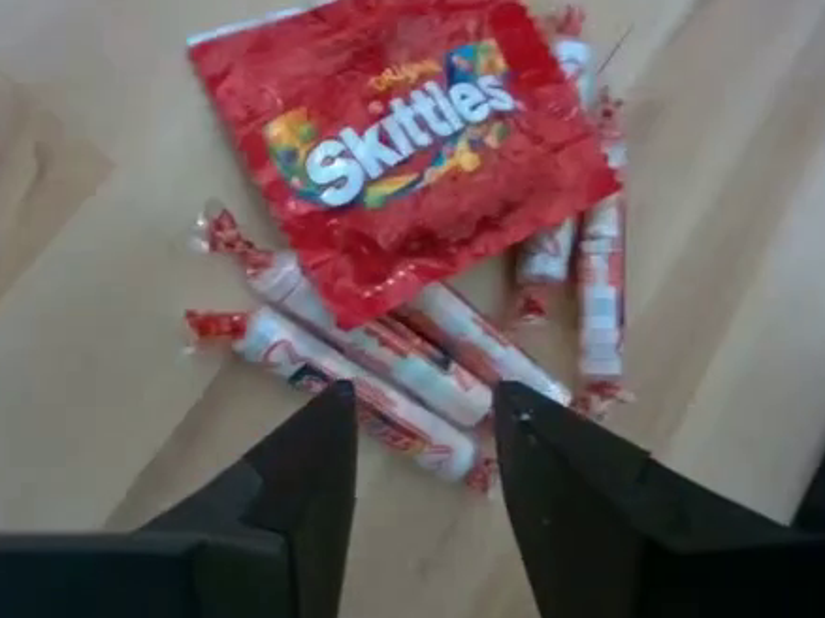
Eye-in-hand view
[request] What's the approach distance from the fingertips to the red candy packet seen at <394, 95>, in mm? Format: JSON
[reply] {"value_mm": 48}
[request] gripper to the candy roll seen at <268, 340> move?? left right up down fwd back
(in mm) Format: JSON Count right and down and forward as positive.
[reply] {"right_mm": -32, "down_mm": -3, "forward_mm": 22}
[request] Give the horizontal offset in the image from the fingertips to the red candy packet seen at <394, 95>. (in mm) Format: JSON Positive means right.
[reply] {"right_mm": -5}
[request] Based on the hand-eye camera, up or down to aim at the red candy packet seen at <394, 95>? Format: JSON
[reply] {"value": "up"}
